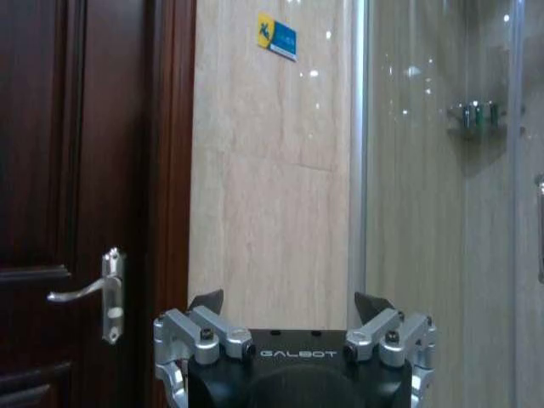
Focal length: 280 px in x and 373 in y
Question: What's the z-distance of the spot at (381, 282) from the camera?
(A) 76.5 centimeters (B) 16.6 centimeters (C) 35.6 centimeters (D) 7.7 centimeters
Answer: A

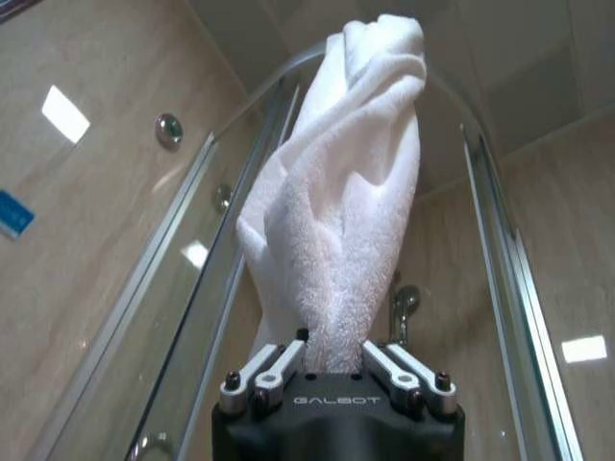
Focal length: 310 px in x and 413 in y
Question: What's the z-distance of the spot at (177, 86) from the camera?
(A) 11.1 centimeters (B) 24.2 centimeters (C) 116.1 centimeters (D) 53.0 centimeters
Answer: C

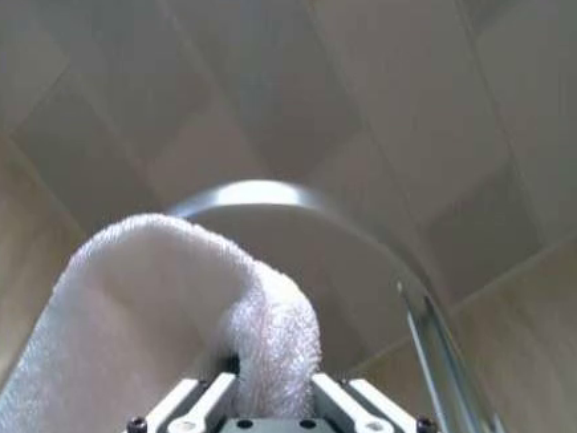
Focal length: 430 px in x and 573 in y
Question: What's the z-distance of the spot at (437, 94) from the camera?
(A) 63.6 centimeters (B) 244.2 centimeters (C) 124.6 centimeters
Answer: C

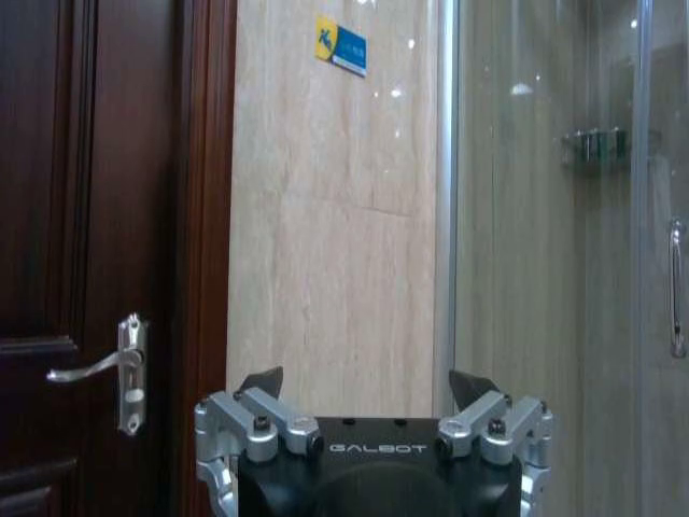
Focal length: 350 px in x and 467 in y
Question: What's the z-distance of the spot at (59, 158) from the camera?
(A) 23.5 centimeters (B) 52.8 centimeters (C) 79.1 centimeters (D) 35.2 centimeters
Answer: B

